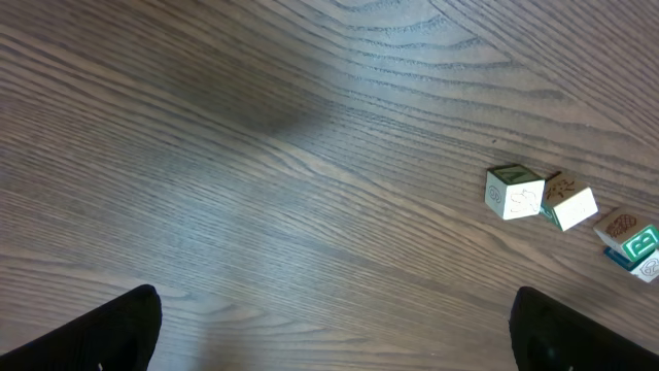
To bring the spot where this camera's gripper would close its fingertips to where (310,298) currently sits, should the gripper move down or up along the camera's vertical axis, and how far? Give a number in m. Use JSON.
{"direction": "down", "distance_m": 0.070}

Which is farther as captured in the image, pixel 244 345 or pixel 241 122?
pixel 244 345

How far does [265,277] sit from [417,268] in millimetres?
139

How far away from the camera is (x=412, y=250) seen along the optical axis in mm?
300

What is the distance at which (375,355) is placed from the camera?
1.176ft

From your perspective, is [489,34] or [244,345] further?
[244,345]

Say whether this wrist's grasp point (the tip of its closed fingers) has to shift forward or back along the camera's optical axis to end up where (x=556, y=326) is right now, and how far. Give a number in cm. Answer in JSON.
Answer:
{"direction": "back", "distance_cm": 2.0}

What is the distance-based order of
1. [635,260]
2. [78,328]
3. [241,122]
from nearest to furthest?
1. [78,328]
2. [241,122]
3. [635,260]

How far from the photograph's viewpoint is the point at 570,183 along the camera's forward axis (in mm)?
266

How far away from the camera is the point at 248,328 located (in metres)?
0.320

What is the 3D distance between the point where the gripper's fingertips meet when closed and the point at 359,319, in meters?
0.259

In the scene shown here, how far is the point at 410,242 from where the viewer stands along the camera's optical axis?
0.296m

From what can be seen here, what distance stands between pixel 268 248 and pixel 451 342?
0.234m

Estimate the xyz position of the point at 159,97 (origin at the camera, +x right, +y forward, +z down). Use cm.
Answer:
(-11.3, 21.8, -5.8)

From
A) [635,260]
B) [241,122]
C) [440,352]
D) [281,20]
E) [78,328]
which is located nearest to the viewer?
[78,328]

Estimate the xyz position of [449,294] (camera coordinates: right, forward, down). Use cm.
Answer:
(11.7, 33.0, 10.7)

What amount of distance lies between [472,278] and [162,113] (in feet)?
0.995

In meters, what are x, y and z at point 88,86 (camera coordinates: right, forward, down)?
(-0.154, 0.210, -0.063)

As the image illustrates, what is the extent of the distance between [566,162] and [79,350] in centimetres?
32.9

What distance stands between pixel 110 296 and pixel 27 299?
0.212 feet

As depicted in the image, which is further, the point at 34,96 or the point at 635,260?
the point at 635,260

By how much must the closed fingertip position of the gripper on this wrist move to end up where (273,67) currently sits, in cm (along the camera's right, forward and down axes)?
(-3.7, 12.3, -11.1)

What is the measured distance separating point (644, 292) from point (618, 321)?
44 millimetres

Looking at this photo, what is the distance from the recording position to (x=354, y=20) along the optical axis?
0.693ft

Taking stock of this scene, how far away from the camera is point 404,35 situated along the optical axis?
0.717 feet

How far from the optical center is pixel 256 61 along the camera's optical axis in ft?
0.706

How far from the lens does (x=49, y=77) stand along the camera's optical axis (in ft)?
0.673
